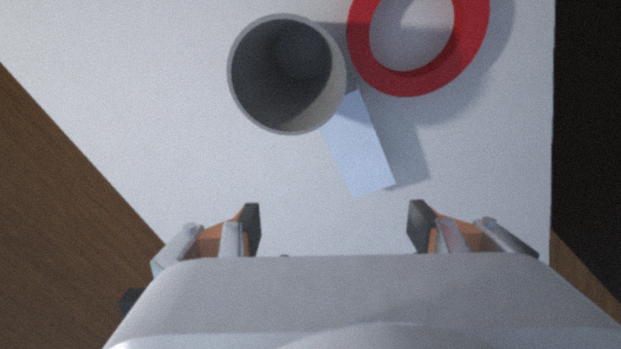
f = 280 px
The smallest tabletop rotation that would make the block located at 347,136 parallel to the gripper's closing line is 65°.
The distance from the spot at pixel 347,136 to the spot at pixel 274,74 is 8.9 centimeters.
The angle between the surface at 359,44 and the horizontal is 0°.
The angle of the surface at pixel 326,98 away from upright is 7°.
